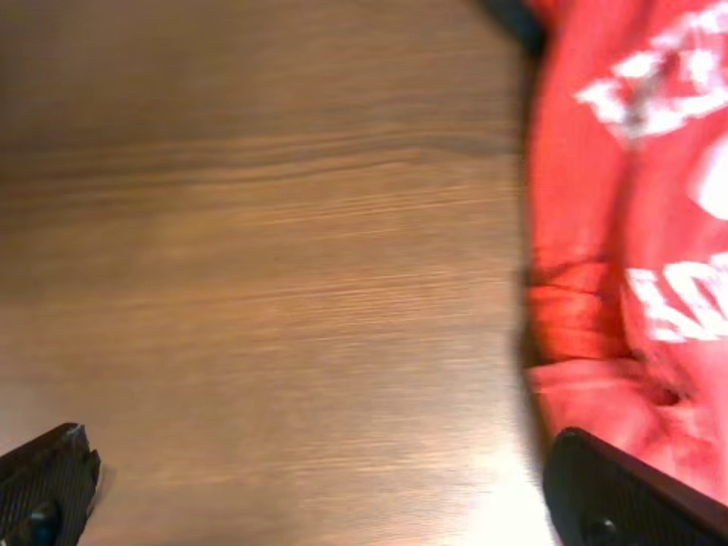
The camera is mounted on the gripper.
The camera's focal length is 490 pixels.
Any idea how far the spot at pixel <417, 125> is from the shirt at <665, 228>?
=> around 5.8 in
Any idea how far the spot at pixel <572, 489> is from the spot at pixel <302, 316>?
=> around 8.8 in
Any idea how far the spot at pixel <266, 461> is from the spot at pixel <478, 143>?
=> around 9.3 in
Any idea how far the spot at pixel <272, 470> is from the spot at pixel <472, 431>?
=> around 4.8 in
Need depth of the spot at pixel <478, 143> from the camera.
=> around 12.4 in
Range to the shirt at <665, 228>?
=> around 10.5 in
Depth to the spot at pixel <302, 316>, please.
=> around 11.8 in
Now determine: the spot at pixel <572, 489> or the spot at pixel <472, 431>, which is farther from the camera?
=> the spot at pixel <472, 431>
